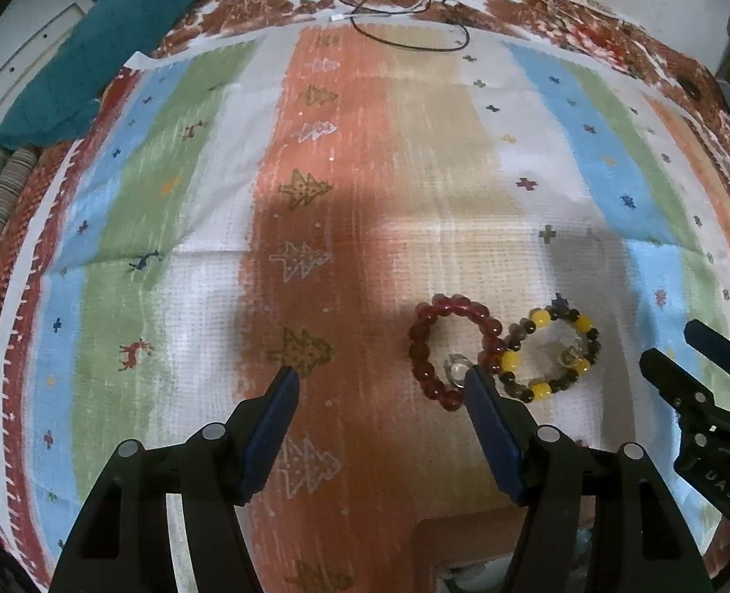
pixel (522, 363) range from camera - 7.5 in
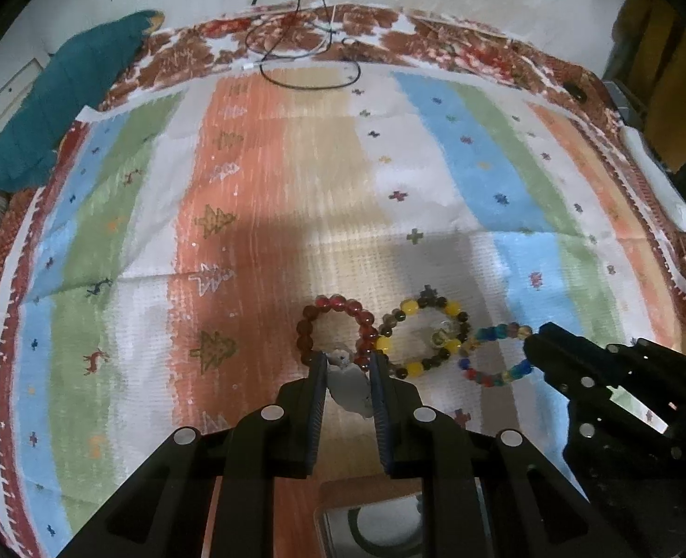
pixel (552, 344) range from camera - 4.5 in
